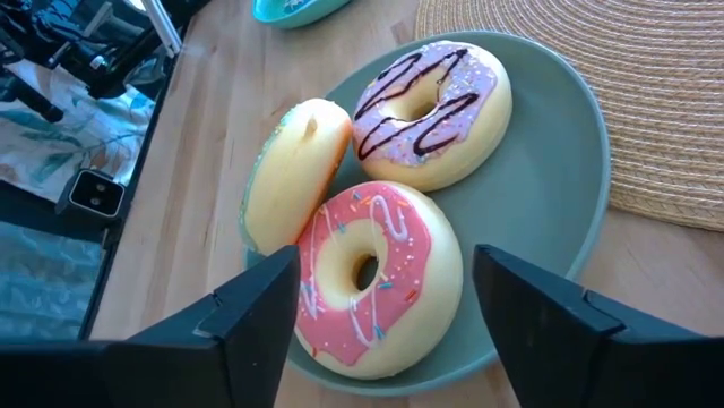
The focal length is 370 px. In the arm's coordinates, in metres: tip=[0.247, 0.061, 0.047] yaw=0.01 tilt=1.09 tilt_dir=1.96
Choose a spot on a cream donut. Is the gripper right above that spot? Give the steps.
Cream donut: pixel (306, 146)
Spot straight below the gripper: (441, 298)
Gap right in the picture ≈ -0.037 m
Gap up in the picture ≈ 0.062 m
Picture right, in the arm's axes = (cos(yaw), sin(yaw)) = (cos(0.01), sin(0.01)) = (1.000, 0.010)
Picture up, in the arm's axes = (-sin(yaw), cos(yaw)) = (-0.010, 1.000)
Move = gap right · picture right + gap up · picture up = -0.037 · (1.000, 0.010) + 0.062 · (-0.010, 1.000) = (-0.038, 0.062) m
Goal = tip + move = (0.247, 0.061) + (-0.038, 0.062) = (0.209, 0.123) m
Distance to move = √((-0.038)² + 0.062²) = 0.073 m
Lined up (within 0.02 m)? 0.073 ≥ 0.02, so no
